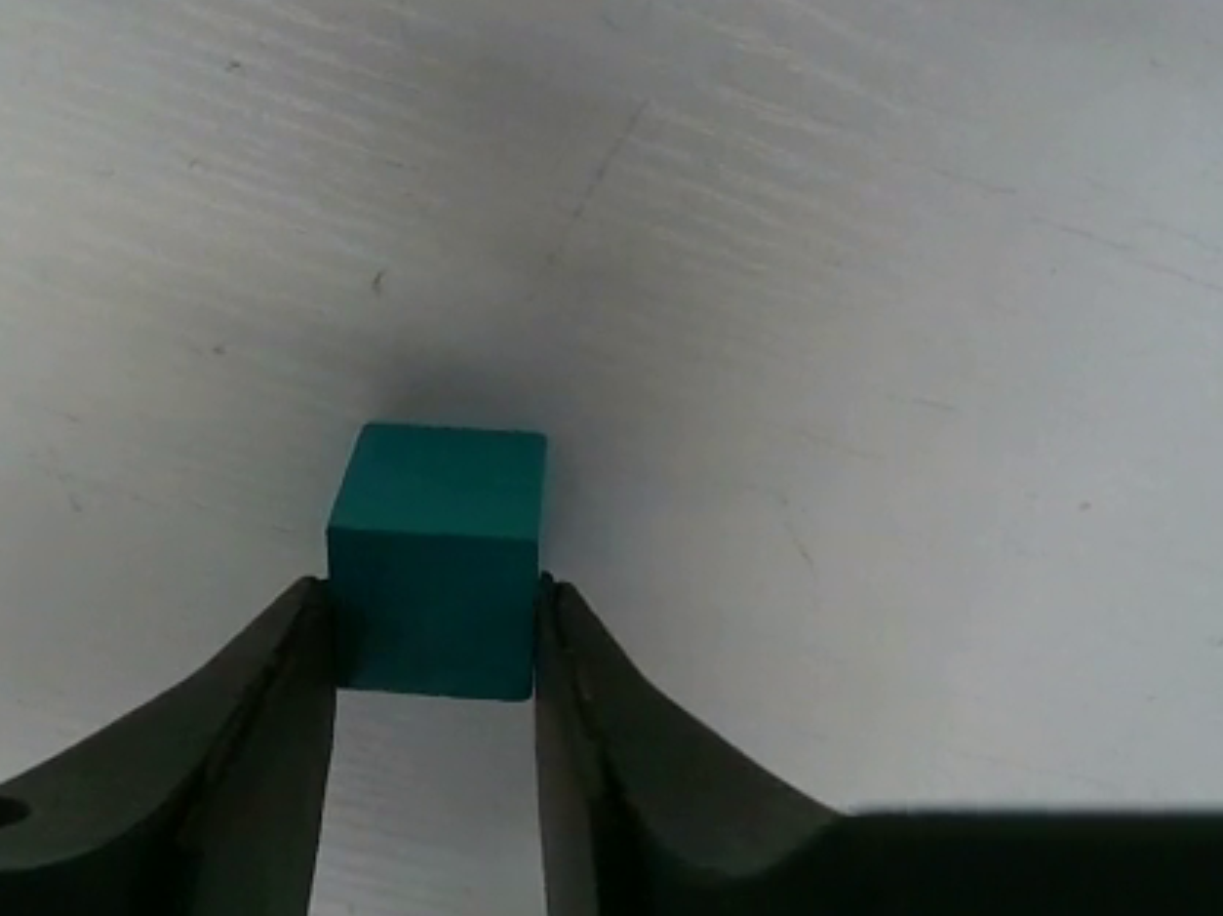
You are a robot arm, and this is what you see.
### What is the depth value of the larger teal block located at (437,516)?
5.4 in

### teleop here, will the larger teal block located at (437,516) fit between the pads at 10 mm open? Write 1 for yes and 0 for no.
0

